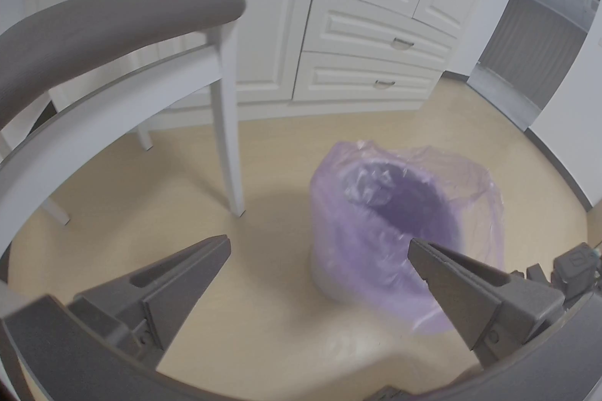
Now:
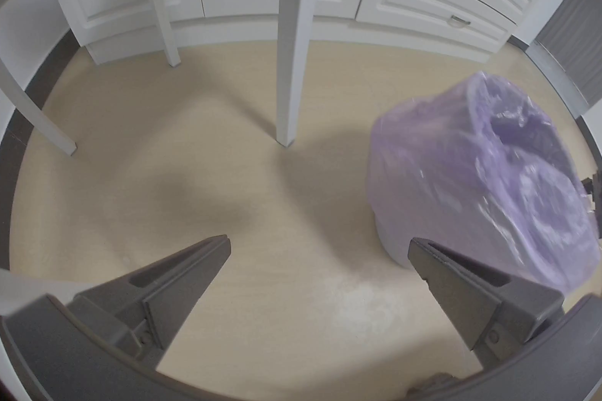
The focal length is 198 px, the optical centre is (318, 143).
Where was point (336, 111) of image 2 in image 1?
[278, 183]
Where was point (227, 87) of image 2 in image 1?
[191, 169]
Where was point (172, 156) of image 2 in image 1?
[153, 228]
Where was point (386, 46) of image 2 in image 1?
[324, 115]
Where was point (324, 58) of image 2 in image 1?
[269, 136]
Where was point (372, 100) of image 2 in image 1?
[308, 169]
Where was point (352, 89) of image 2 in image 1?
[291, 161]
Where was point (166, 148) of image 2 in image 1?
[148, 222]
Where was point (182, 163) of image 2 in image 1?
[162, 233]
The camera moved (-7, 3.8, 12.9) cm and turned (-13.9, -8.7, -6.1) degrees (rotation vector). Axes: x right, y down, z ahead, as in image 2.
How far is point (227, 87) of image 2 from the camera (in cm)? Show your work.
Same point in image 1: (191, 169)
Lens distortion: too large to triangulate
Depth by eye ≈ 40.6 cm
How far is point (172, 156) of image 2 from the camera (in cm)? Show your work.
Same point in image 1: (153, 228)
Lens distortion: too large to triangulate
Depth by eye ≈ 30.5 cm
